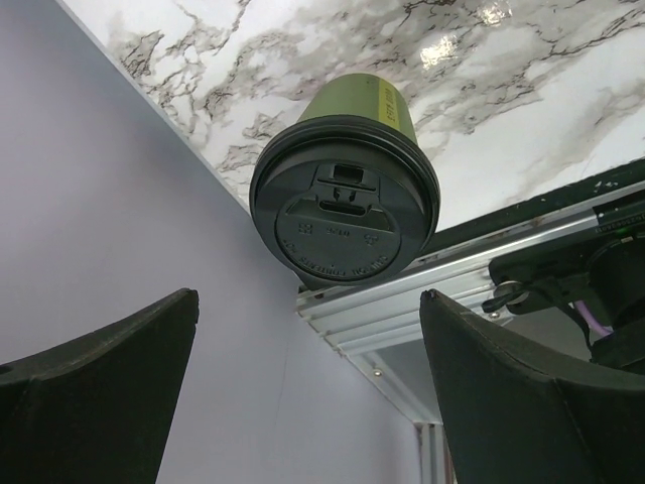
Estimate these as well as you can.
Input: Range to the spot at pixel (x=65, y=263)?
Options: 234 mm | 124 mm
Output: 234 mm
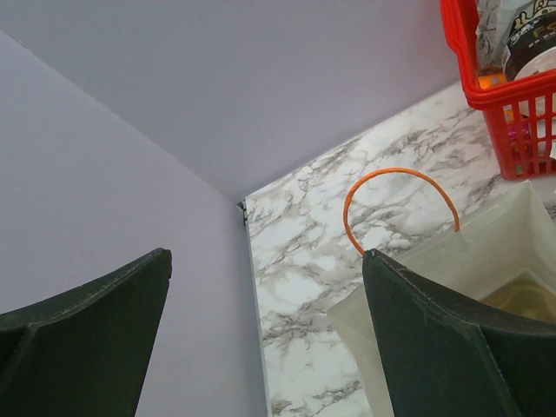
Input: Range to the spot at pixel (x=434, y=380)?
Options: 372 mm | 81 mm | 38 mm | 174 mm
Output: 81 mm
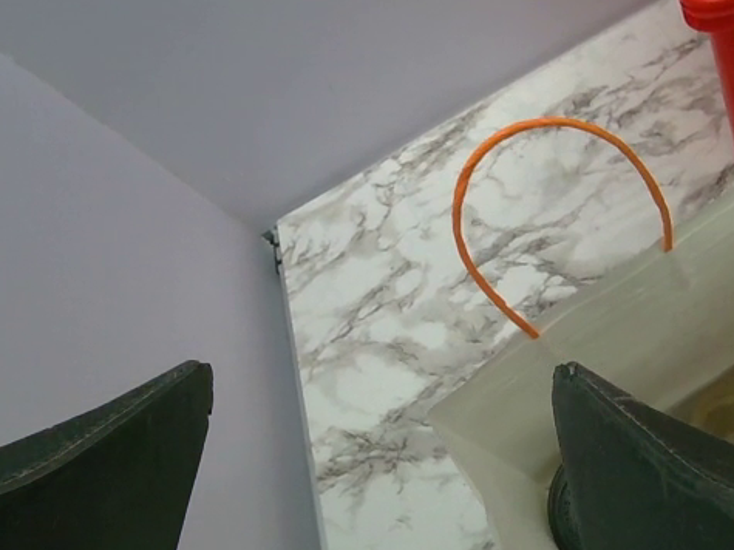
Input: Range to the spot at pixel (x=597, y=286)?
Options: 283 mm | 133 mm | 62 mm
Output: 283 mm
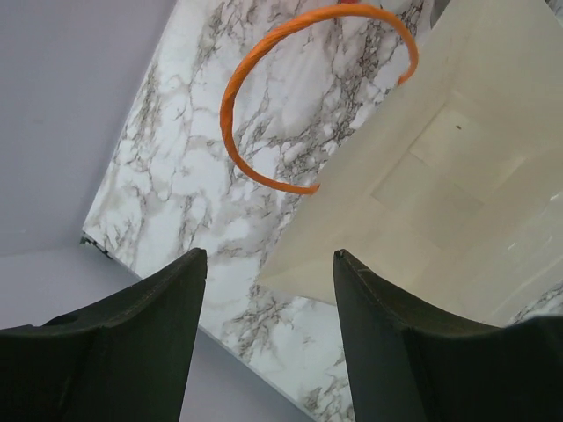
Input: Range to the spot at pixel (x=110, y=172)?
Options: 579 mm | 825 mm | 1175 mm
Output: 579 mm
